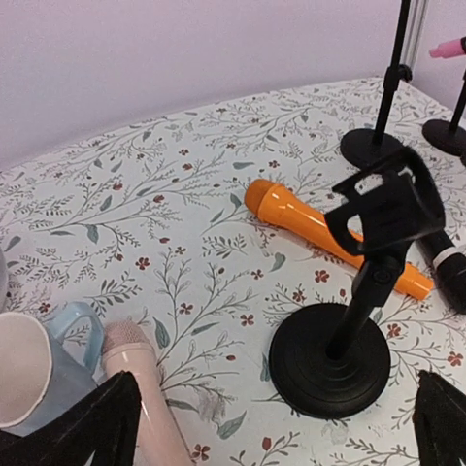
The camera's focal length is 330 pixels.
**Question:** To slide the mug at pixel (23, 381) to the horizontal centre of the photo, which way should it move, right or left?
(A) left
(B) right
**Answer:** (B)

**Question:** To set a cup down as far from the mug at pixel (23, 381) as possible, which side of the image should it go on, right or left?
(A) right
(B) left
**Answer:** (A)

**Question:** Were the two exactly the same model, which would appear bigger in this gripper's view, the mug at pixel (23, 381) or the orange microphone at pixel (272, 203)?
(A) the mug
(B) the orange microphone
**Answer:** (A)

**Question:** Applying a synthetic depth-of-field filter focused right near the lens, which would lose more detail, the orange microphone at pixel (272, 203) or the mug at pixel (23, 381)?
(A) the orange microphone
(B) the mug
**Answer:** (A)

